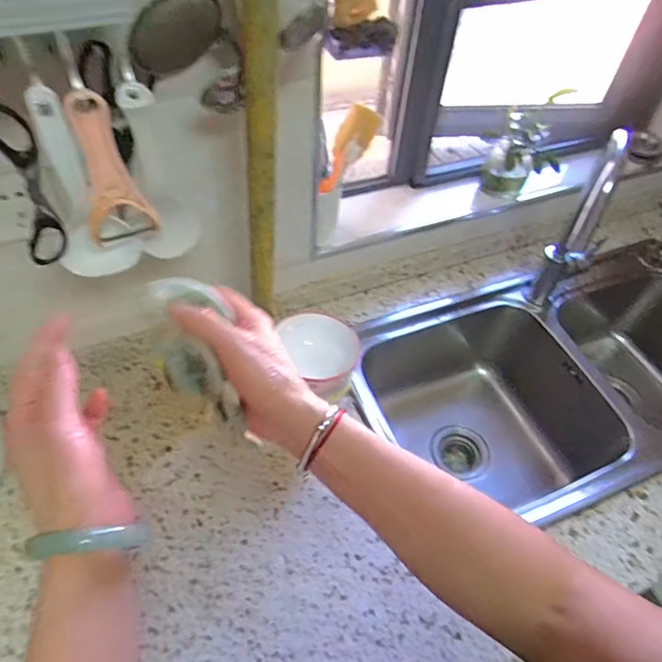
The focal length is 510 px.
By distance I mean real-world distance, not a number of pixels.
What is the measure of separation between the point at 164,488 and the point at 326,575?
241 millimetres

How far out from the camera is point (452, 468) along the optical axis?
1.025m

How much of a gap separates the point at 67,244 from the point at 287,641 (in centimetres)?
49.1

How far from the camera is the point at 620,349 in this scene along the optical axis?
3.735 feet

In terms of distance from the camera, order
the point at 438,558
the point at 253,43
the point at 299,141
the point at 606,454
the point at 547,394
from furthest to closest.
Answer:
the point at 547,394 → the point at 606,454 → the point at 299,141 → the point at 253,43 → the point at 438,558

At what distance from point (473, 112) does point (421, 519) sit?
2.519 feet

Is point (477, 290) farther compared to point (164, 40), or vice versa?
point (477, 290)

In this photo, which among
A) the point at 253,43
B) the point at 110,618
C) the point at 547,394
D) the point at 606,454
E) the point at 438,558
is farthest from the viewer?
the point at 547,394

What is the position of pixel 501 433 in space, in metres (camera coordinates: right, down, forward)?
(0.329, 0.199, 0.982)

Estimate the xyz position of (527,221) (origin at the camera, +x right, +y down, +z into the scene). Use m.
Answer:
(0.383, -0.215, 0.993)

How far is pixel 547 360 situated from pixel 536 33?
85.6 cm

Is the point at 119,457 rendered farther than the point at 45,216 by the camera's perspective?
Yes

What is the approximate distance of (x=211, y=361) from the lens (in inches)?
14.26

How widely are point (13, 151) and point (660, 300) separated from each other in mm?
1092

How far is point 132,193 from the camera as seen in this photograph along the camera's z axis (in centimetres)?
47.1

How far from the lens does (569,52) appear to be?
117.6 cm

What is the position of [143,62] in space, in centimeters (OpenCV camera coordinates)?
(-17.9, -25.6, 48.5)

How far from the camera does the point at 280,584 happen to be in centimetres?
61.6

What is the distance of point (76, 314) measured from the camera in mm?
756

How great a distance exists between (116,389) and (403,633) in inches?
20.56

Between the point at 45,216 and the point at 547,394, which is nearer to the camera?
the point at 45,216

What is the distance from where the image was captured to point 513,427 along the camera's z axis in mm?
986

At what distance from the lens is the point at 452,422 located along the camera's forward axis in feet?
3.343
